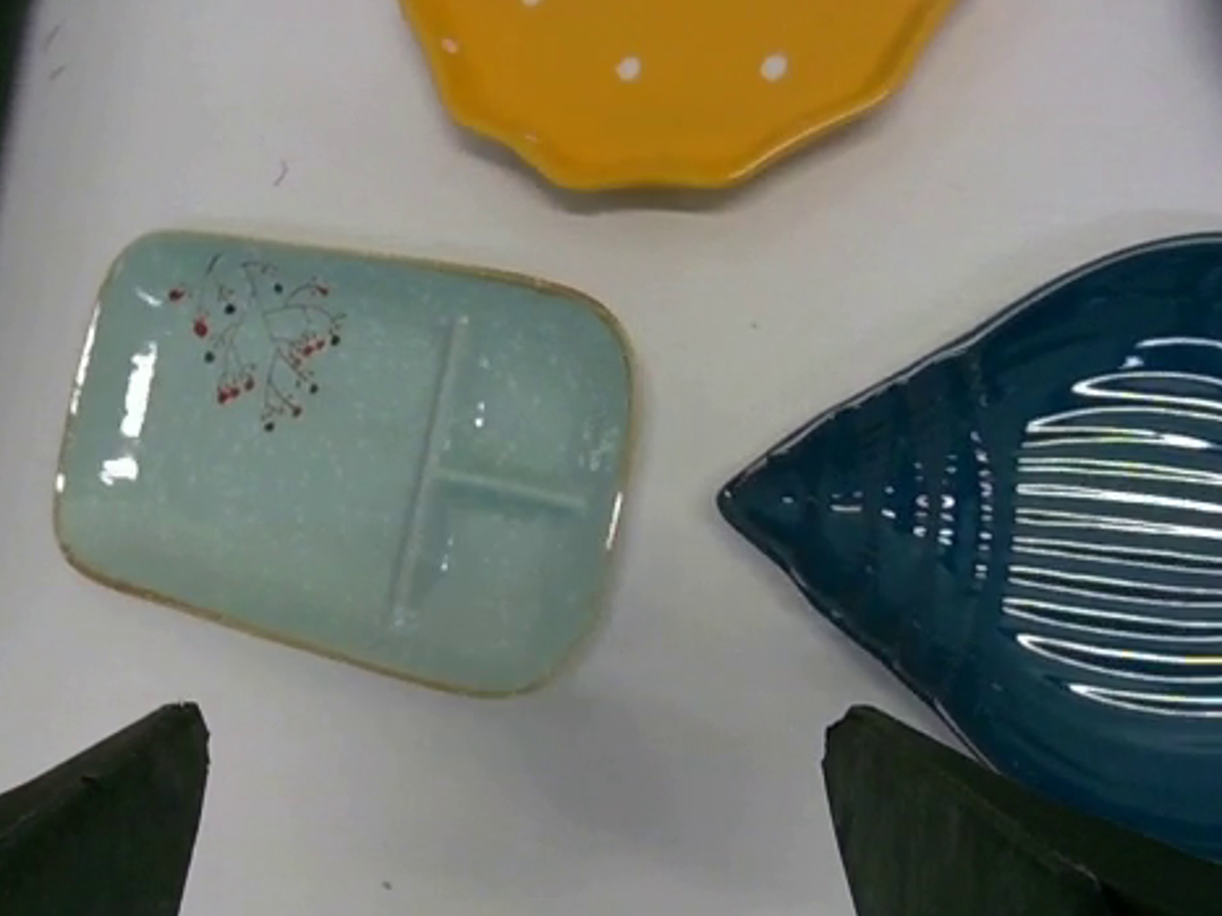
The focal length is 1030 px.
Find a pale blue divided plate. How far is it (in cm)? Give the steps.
Pixel: (346, 461)
Edge pixels: (301, 648), (399, 257)
Size in pixels = √((399 − 301)² + (648 − 257)²) = 403 px
True size ≈ 13.9 cm
Distance from the camera = focal length × true size / size in pixels = 1030 × 13.9 / 403 = 35.5 cm
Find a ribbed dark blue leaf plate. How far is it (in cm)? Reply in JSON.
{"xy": [1118, 540], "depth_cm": 27.8}
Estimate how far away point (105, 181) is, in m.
0.417
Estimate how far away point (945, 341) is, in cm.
31.0
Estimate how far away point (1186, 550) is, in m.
0.273
